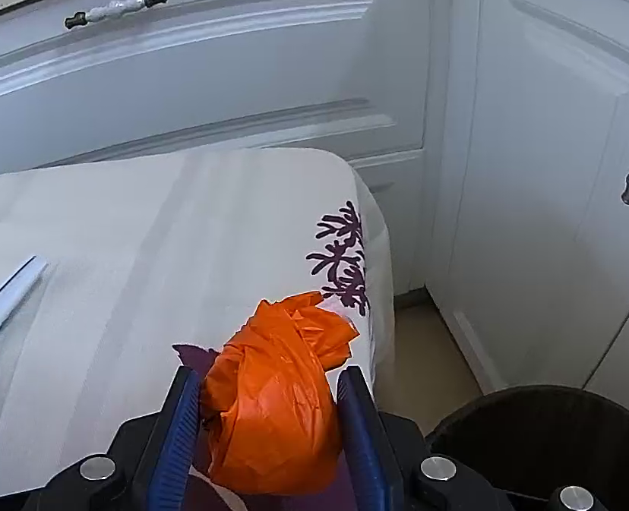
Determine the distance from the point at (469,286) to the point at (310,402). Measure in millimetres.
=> Roughly 676 mm.
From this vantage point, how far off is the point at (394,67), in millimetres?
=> I'd say 599 mm.
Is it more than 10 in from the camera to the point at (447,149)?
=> Yes.
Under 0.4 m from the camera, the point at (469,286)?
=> No.
